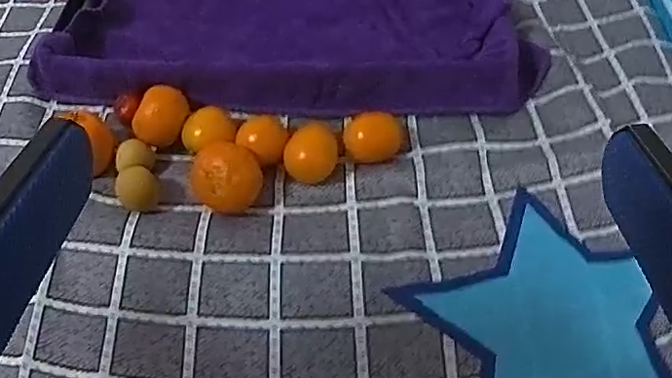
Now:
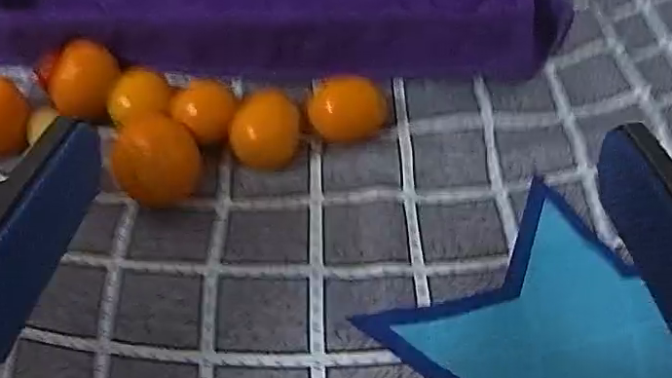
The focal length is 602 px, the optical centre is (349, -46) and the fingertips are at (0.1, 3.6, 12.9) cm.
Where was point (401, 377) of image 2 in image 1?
[423, 332]
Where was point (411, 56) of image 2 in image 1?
[422, 97]
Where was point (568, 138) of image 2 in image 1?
[545, 158]
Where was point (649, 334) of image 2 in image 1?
[610, 302]
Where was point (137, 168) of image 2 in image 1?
[214, 183]
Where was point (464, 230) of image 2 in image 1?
[465, 227]
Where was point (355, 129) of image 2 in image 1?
[380, 153]
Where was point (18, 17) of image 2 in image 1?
[97, 63]
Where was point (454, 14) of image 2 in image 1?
[455, 61]
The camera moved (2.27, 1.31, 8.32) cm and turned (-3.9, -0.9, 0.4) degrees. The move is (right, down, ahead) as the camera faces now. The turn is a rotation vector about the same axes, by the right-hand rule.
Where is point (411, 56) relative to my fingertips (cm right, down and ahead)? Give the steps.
In image 1: (422, 97)
Lens distortion: too large to triangulate
Estimated depth ≈ 30.3 cm
Right of the camera = (x − centre x) × depth ÷ focal length = (411 − 349) × 30.3 ÷ 602 = 3.1 cm
Down from the camera = (y − centre y) × depth ÷ focal length = (56 − (-46)) × 30.3 ÷ 602 = 5.1 cm
From the fingertips = (right, down, depth) − fingertips = (3.1, 5.1, 30.3) − (0.1, 3.6, 12.9) = (3.0, 1.5, 17.4) cm
If I closed now, would that point be between the fingertips? no
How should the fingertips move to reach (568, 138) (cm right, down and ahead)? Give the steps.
In image 1: (545, 158)
Lens distortion: too large to triangulate
Estimated depth ≈ 27.0 cm
Right of the camera ≈ 10.7 cm
Down from the camera ≈ 9.0 cm
From the fingertips = (right, down, depth) − fingertips = (10.7, 9.0, 27.0) − (0.1, 3.6, 12.9) = (10.6, 5.4, 14.1) cm
If I closed now, would that point be between the fingertips? no
